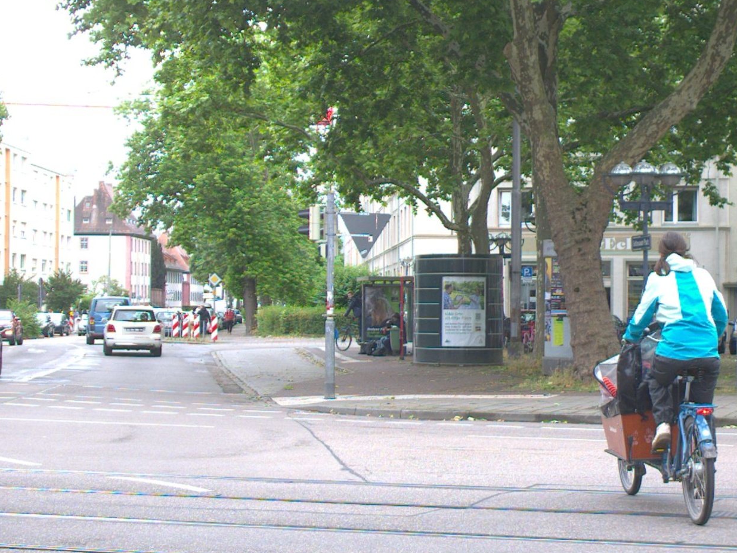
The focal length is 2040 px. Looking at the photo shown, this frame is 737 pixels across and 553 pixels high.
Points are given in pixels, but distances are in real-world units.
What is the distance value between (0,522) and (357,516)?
2.18 metres

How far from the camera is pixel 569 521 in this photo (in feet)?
41.1

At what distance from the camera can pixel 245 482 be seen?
1503 cm

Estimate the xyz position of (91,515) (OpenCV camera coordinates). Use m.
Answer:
(-1.73, 1.48, 12.78)

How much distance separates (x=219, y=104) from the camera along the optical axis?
2273 inches

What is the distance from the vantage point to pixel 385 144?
58468 mm

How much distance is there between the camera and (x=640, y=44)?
4301cm

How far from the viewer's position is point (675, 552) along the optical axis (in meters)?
11.1

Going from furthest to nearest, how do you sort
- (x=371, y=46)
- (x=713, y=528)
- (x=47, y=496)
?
(x=371, y=46) > (x=47, y=496) > (x=713, y=528)

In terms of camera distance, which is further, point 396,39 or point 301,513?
point 396,39

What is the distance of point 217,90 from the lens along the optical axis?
182ft

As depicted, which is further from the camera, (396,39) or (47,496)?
(396,39)

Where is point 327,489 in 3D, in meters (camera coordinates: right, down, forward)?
(-0.30, 1.51, 14.58)

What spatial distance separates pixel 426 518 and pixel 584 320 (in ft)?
94.4

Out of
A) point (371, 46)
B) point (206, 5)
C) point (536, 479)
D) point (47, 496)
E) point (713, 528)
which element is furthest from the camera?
point (371, 46)

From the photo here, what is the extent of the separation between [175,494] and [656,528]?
3566 millimetres

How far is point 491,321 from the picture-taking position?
1971 inches

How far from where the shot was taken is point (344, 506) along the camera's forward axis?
1325 cm

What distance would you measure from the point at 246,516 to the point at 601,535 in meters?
2.29

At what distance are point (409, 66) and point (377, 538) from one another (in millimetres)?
42966

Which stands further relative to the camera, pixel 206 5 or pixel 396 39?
pixel 396 39

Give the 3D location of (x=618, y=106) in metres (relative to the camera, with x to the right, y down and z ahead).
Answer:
(6.34, -4.28, 51.79)

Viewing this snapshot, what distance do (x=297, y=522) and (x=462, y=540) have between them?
4.36 ft
